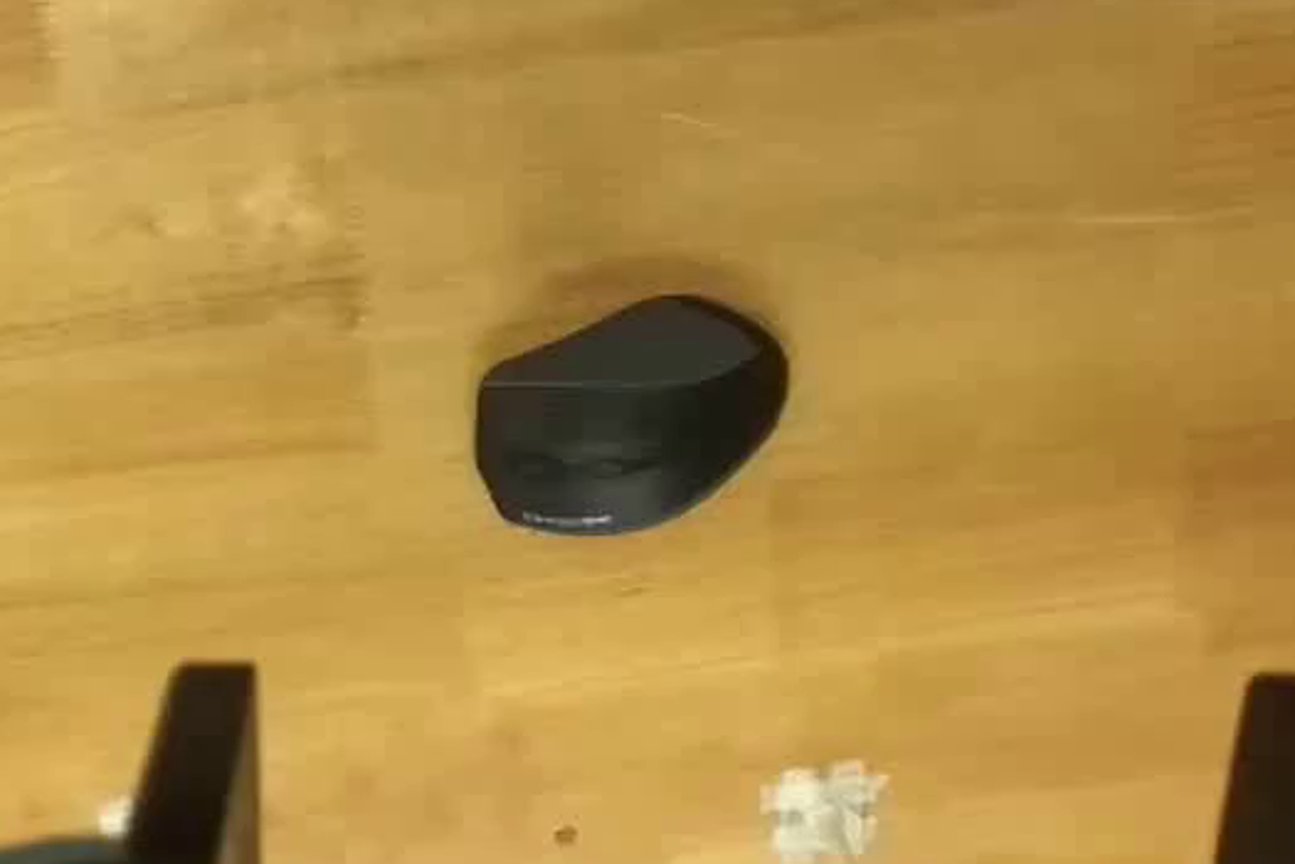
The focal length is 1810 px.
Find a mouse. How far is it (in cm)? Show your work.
Pixel: (620, 415)
Endpoints: (484, 485), (782, 354)
Size in the image = √((782 - 484)² + (485 - 354)²) = 326 px
Actual size ≈ 10.4 cm
Depth = focal length · actual size / size in the image = 1810 · 10.4 / 326 = 57.7 cm
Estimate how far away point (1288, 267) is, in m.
0.592
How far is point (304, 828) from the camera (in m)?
0.688
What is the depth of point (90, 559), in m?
0.619
